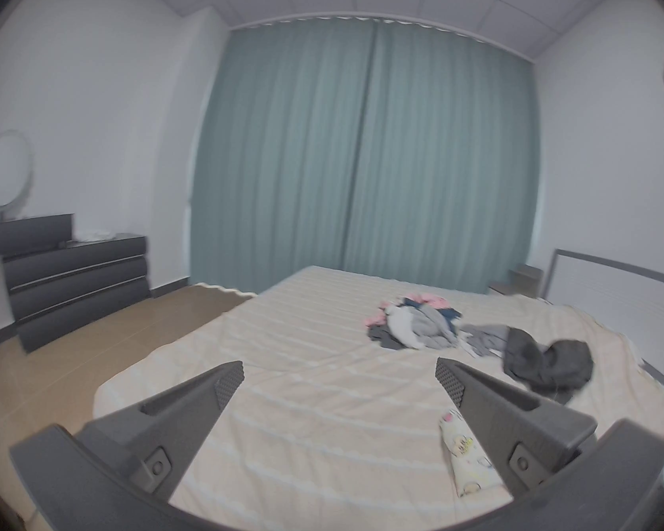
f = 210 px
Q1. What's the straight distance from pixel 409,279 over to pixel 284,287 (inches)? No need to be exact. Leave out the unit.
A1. 42

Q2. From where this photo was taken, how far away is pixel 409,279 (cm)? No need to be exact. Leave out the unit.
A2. 164

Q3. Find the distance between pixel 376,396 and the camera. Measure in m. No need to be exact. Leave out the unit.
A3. 0.41

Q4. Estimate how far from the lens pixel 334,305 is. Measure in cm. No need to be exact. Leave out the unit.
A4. 91

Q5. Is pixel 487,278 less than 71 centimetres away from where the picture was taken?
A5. no

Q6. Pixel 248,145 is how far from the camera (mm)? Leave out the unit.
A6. 1600

